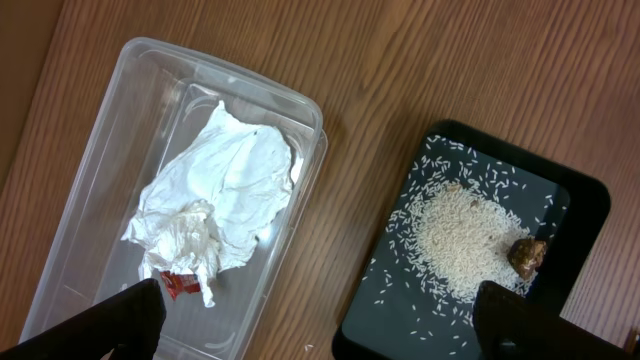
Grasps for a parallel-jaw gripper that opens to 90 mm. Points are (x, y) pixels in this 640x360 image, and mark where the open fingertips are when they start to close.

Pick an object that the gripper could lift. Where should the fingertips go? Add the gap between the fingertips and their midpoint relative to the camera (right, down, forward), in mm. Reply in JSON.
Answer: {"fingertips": [[504, 246], [541, 265]], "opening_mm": 43, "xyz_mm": [218, 82, 341]}

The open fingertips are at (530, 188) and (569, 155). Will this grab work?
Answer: Yes

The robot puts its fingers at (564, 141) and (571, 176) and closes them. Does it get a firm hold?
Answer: No

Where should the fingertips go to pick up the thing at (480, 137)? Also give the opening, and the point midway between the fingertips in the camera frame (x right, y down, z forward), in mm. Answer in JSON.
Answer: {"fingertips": [[527, 185], [565, 158]], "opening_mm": 47, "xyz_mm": [240, -7, 337]}

